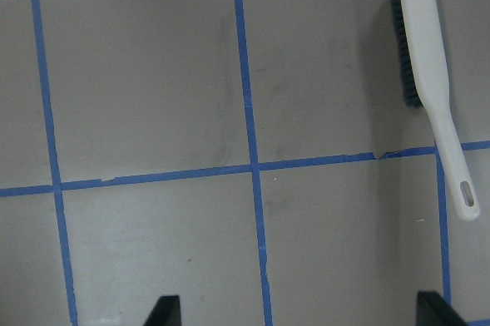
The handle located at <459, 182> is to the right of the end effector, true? yes
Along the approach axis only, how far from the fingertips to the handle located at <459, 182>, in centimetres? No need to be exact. Looks like 26 cm.
